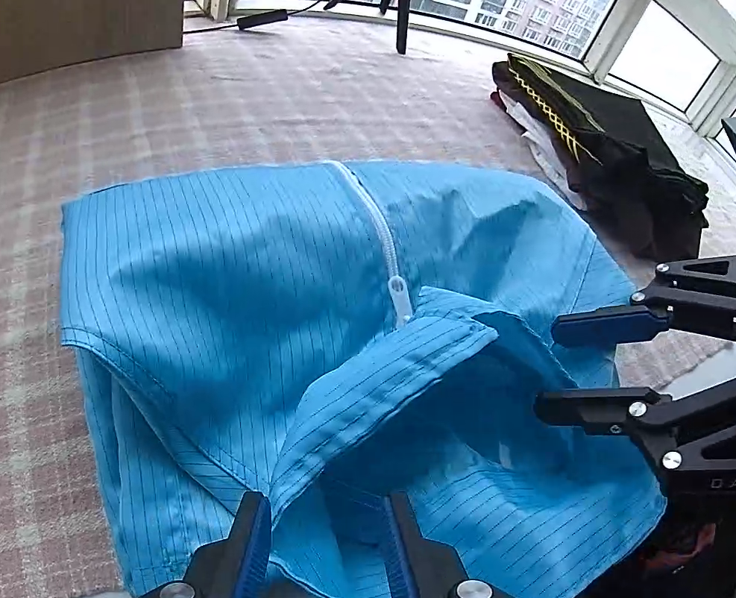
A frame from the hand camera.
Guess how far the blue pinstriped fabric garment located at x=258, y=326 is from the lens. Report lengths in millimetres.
199

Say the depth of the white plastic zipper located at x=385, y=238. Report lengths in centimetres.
23.6

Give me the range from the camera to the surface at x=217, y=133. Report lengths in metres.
0.365

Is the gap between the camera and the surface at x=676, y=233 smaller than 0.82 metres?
Yes

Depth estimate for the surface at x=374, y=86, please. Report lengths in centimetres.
50.1

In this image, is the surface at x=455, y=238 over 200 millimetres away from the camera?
Yes

